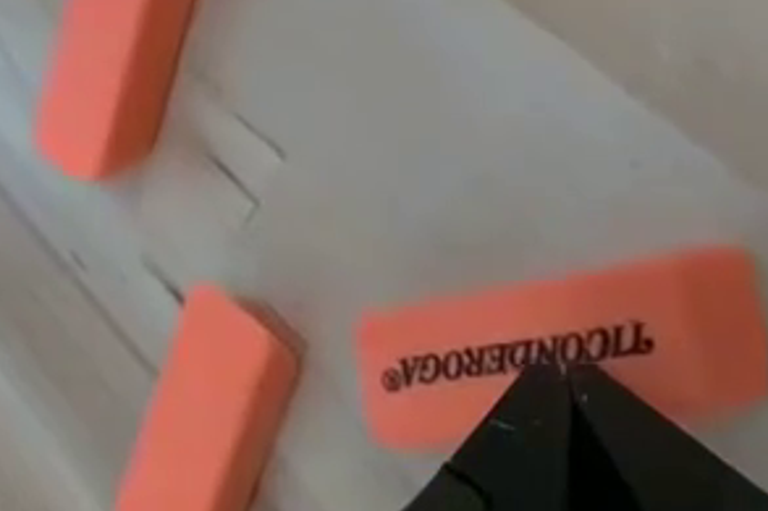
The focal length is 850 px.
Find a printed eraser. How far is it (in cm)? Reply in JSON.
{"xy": [659, 318], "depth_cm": 11.1}
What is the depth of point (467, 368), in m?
0.123
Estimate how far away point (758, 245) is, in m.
0.115
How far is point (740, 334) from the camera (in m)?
0.113
